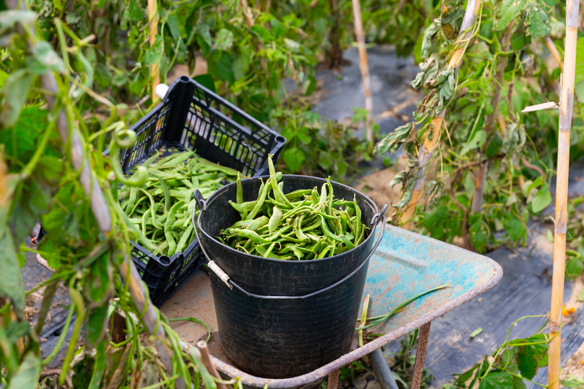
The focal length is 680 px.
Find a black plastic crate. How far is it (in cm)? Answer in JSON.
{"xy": [211, 144], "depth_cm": 154.4}
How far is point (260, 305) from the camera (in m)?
1.076
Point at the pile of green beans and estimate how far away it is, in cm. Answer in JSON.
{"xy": [293, 222], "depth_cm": 114.1}
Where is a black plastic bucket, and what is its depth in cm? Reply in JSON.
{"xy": [284, 290], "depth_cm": 105.0}
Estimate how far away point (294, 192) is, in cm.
123.3
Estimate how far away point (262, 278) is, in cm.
104.5
